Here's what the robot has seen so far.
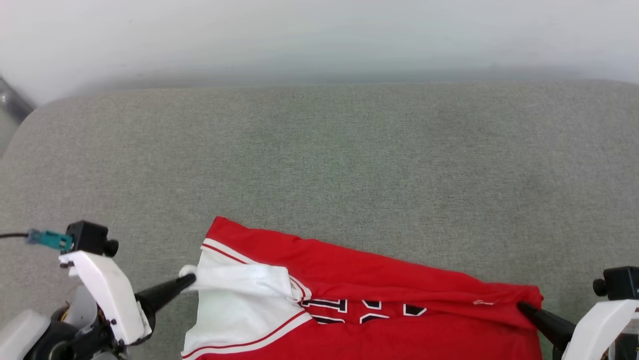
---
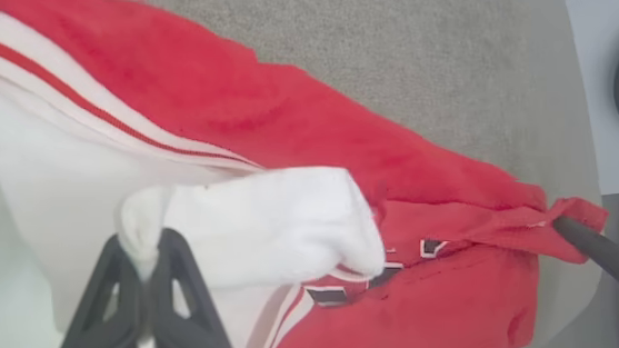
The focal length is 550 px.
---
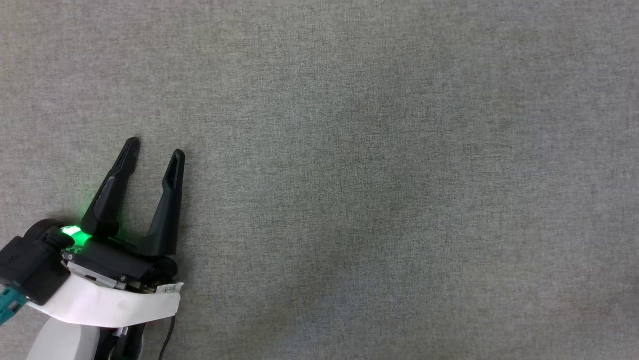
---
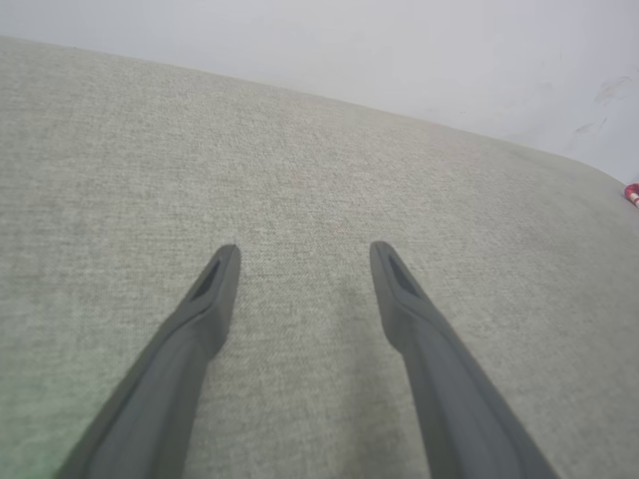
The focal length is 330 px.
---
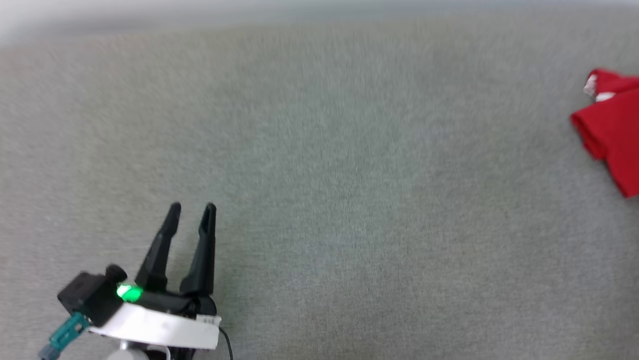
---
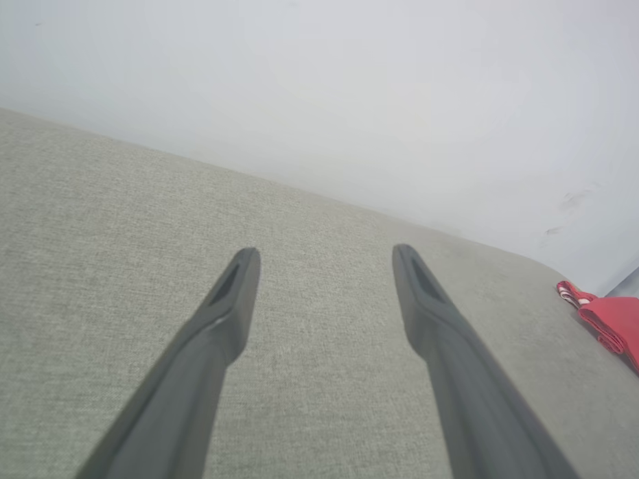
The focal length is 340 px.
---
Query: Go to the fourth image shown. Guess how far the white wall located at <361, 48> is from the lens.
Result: 44.1 cm
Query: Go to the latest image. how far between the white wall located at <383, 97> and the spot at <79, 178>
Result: 43.5 cm
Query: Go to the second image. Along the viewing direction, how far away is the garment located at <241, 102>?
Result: 21.9 cm
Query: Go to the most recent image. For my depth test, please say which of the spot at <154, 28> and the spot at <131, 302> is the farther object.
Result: the spot at <154, 28>
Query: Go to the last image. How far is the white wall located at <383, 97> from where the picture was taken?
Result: 53.2 cm
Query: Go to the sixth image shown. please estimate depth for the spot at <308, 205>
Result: 38.8 cm
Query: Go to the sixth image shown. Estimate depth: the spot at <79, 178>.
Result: 26.5 cm
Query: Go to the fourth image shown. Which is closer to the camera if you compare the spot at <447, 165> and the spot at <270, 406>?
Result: the spot at <270, 406>
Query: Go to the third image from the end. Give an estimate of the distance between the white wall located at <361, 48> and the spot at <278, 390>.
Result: 47.3 cm
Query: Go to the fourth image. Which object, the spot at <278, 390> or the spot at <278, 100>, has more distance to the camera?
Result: the spot at <278, 100>
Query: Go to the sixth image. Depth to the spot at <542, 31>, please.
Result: 51.3 cm
